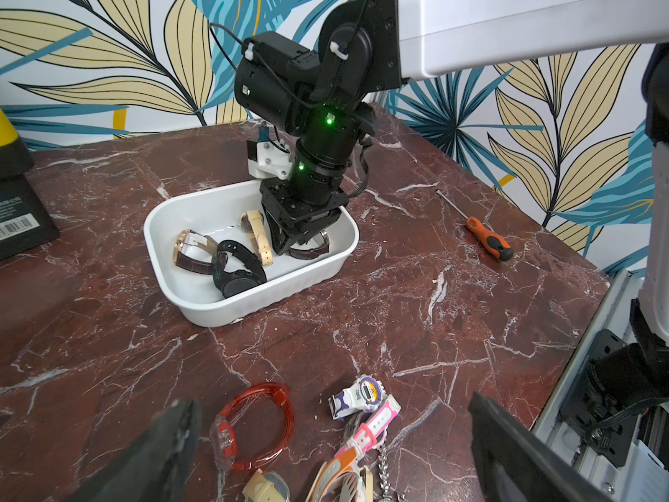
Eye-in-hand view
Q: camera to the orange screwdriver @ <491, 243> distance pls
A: about 0.509 metres
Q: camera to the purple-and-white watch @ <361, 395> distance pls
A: about 0.282 metres
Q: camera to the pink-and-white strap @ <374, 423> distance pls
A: about 0.269 metres
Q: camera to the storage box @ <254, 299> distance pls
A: about 0.316 metres
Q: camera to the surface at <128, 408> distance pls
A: about 0.266 metres
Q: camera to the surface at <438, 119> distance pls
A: about 0.773 metres
